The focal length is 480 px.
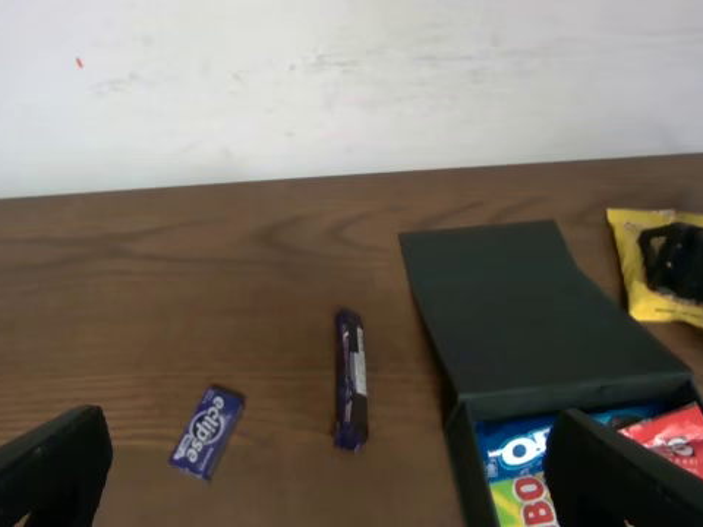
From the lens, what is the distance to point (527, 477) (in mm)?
412

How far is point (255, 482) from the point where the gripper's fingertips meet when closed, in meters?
0.38

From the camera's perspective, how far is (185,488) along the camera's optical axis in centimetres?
42.0

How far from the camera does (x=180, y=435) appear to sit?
1.464 ft

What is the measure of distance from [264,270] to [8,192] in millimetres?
403

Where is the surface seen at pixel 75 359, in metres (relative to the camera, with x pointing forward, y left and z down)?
(0.489, 0.295, 0.102)

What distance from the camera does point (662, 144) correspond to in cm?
71.3

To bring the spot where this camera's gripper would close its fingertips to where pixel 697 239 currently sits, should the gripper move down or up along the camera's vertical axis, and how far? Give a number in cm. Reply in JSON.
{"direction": "up", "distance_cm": 5.7}

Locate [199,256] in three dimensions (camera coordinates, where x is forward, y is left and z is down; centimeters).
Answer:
(57.1, 18.6, -0.8)

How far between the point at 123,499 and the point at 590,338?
45.3 cm

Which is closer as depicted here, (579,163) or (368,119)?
(368,119)

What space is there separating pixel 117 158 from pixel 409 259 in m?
0.41

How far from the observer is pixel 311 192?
0.64 metres

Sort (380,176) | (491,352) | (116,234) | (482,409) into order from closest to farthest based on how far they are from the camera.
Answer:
(482,409) < (491,352) < (116,234) < (380,176)

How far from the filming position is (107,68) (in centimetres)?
52.9

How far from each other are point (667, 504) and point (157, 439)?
0.46 m

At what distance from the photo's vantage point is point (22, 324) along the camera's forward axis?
51.1 cm

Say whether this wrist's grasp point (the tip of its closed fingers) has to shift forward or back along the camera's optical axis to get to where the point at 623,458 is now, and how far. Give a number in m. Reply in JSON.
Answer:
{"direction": "back", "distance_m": 0.021}

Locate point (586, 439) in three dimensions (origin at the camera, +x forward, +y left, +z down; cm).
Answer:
(8.3, -4.0, 3.0)

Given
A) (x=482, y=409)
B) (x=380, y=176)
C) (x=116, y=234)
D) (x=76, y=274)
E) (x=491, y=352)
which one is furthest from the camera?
(x=380, y=176)

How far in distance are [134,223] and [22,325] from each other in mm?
176

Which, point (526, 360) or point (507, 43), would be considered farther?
point (507, 43)

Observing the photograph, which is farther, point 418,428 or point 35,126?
point 35,126

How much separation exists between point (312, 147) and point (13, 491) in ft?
2.01

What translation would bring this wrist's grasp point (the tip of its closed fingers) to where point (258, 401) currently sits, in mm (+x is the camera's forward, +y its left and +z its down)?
(373, 86, 104)

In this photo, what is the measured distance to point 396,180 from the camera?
653 millimetres

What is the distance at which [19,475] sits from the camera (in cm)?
6.7
